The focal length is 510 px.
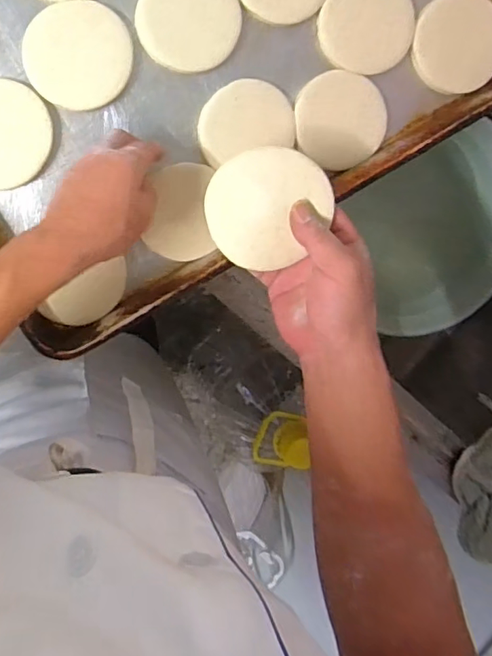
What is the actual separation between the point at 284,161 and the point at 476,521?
632 mm

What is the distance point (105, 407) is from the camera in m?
0.591

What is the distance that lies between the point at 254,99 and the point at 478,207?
0.496 metres

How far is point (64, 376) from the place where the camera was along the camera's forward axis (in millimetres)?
661

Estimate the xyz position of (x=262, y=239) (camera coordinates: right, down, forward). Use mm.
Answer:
(12, -76, 420)

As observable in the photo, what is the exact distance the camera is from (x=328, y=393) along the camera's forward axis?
1.415 ft

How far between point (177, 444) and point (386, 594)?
0.280 metres

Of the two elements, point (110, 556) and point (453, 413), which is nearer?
point (110, 556)

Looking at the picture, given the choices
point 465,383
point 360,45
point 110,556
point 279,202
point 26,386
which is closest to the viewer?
point 110,556

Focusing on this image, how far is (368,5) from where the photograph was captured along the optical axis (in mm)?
497

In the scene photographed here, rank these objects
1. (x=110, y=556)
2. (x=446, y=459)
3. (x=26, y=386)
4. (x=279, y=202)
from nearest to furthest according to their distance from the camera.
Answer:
(x=110, y=556) < (x=279, y=202) < (x=26, y=386) < (x=446, y=459)

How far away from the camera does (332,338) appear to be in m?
0.413

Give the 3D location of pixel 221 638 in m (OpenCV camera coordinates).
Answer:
(-0.015, 0.135, 0.261)

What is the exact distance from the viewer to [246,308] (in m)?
0.617

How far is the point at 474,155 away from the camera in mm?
812

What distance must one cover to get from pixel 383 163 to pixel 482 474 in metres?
0.487

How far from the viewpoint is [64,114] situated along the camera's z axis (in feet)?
1.462

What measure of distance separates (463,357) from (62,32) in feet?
2.597

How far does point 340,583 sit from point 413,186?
2.034ft

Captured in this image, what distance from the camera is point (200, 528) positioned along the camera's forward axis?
34.6cm

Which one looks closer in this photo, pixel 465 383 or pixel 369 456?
pixel 369 456

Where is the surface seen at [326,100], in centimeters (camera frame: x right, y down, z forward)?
(8.4, -24.2, 51.9)
